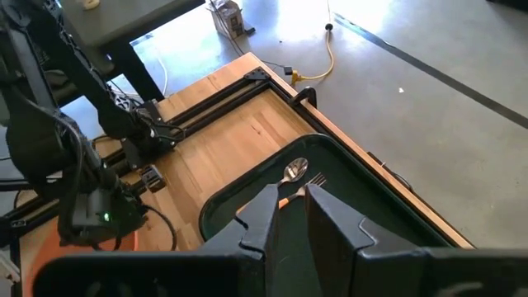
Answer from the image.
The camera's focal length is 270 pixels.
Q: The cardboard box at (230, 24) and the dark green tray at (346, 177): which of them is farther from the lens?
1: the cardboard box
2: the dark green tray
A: 1
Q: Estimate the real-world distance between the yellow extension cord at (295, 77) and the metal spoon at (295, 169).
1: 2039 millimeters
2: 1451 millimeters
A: 2
